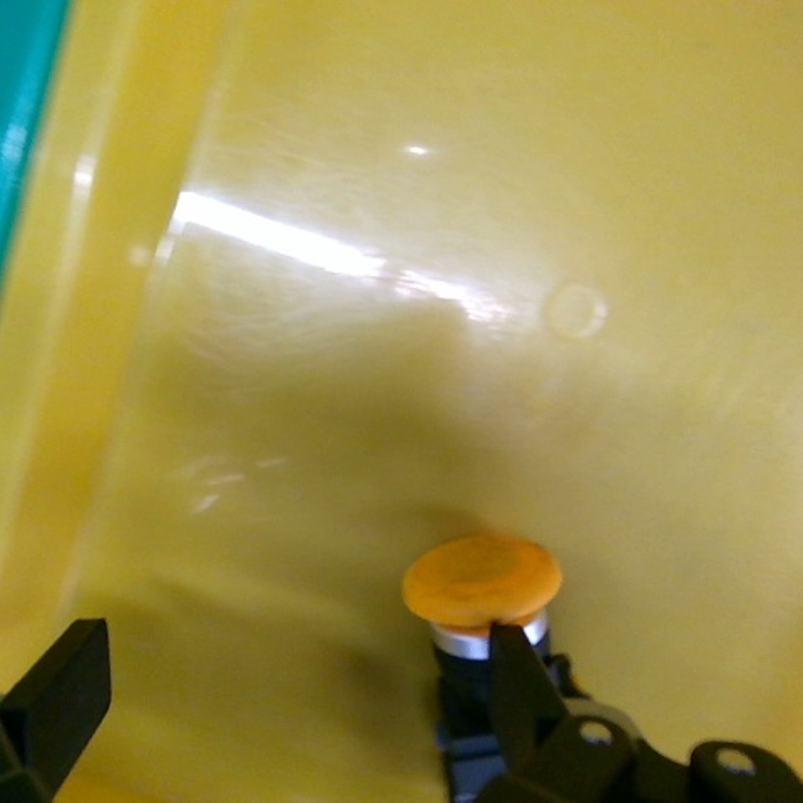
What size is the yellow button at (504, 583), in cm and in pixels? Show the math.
Actual span: about 3.8 cm
Edges: (404, 583), (561, 583)
Apparent span = 561 - 404 = 157 px
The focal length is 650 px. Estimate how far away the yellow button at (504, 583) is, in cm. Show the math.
Distance from the camera = focal length * actual span / apparent span = 650 * 3.8 / 157 = 15.7 cm
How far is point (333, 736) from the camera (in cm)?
18.8
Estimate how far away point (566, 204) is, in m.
0.17
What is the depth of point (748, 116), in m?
0.16
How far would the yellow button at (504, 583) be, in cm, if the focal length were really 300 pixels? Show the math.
Distance from the camera = focal length * actual span / apparent span = 300 * 3.8 / 157 = 7.3 cm
